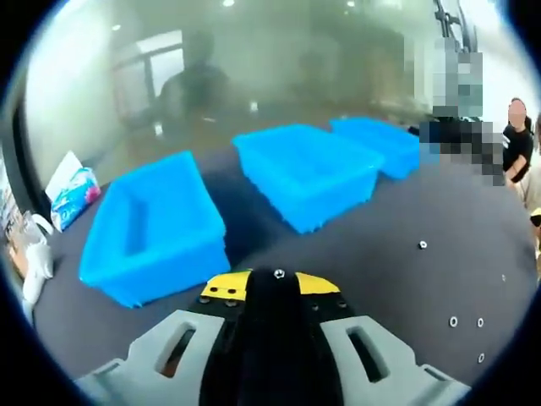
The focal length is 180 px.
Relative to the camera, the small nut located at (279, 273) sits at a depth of 12.7 centimeters.
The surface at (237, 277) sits 9.3 centimeters from the camera.
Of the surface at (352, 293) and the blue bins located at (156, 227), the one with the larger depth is the blue bins located at (156, 227).
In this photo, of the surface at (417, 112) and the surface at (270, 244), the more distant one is the surface at (417, 112).
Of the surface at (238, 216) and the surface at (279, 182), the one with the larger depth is the surface at (238, 216).
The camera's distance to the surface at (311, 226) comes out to 16.2 centimeters.
